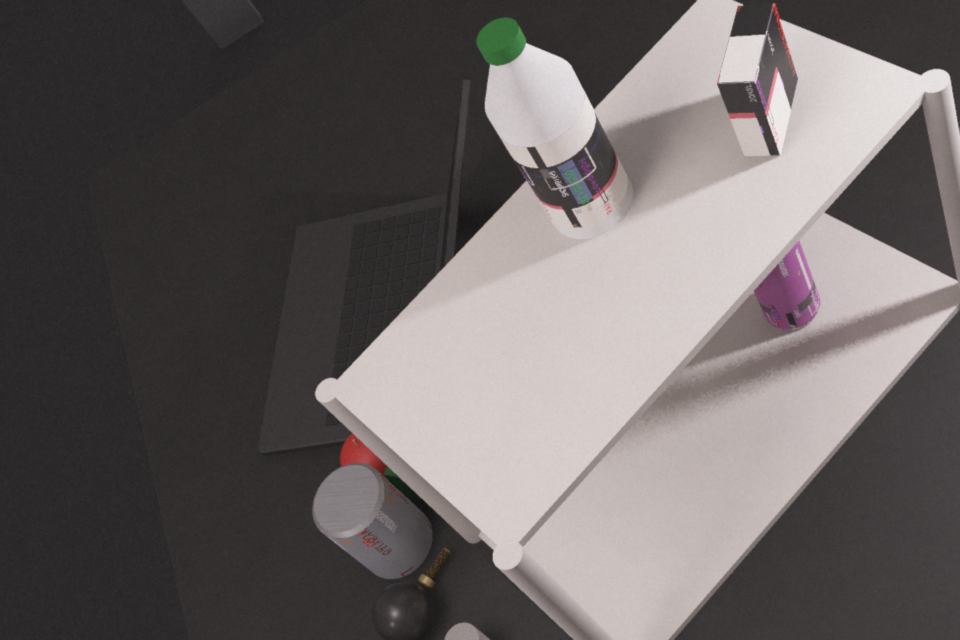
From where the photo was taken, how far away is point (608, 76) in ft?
4.716

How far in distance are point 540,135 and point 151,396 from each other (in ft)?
2.538

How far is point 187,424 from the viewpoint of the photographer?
1417mm

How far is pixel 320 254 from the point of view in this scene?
57.38 inches

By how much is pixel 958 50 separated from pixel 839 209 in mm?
213

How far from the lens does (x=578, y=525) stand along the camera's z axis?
1141 millimetres

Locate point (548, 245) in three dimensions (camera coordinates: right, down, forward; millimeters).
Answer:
(52, -57, 961)

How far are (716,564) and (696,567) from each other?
17 millimetres

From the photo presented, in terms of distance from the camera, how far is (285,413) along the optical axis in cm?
135.0

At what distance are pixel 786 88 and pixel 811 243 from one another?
0.308 metres

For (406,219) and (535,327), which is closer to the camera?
(535,327)

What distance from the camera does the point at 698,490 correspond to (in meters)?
1.111

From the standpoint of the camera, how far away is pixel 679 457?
1.136m

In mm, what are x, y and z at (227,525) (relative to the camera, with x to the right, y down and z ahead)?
(-265, 215, 1317)

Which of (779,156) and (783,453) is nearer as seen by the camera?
(779,156)

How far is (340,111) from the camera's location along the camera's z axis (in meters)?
1.597

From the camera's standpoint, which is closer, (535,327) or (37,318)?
(535,327)
